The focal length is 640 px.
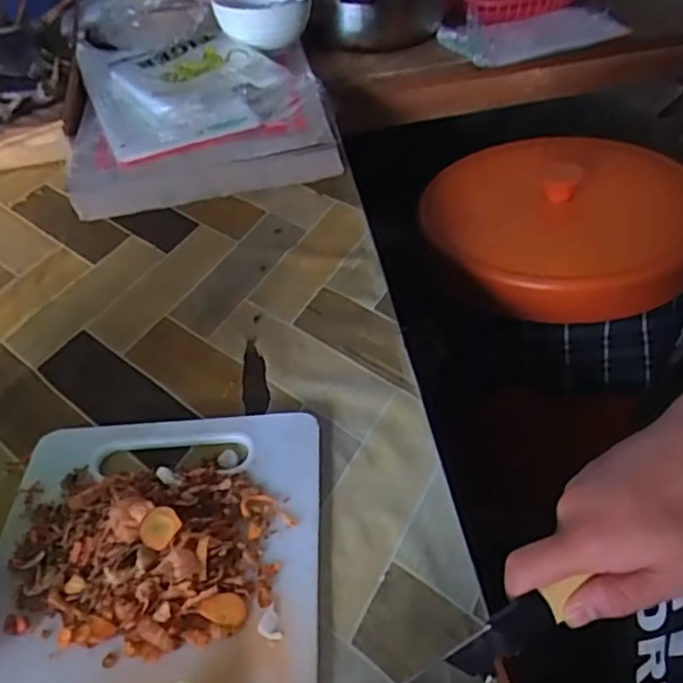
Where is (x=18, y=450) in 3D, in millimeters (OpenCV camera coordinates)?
(-231, 78, 460)

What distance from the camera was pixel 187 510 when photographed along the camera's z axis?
1.287 feet

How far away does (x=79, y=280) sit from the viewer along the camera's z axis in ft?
1.908

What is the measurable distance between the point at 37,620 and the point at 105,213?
16.70 inches

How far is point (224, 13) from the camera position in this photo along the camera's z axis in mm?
792

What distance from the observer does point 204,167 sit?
0.665 m

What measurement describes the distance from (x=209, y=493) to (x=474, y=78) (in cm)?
69.1

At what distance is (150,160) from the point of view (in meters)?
0.674

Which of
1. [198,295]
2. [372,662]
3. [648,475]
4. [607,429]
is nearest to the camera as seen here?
[648,475]

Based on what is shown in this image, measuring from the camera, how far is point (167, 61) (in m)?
0.801

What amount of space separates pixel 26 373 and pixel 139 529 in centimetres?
20.3

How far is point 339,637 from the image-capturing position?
34.6cm

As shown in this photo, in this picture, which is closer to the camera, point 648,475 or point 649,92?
point 648,475

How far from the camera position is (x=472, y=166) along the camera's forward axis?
84.9cm

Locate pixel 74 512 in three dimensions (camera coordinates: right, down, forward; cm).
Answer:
(-16.6, 10.7, 39.8)

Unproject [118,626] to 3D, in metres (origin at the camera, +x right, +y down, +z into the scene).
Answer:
(-0.123, 0.158, 0.351)

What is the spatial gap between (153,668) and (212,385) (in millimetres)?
206

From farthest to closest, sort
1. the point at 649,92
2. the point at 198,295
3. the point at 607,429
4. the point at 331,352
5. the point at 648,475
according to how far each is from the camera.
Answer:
the point at 649,92 > the point at 607,429 > the point at 198,295 > the point at 331,352 > the point at 648,475

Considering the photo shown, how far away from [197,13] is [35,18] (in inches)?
11.16

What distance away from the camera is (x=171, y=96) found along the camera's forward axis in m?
0.739

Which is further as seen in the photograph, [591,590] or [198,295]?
[198,295]

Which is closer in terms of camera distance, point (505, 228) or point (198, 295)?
point (198, 295)

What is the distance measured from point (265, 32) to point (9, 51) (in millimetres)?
317
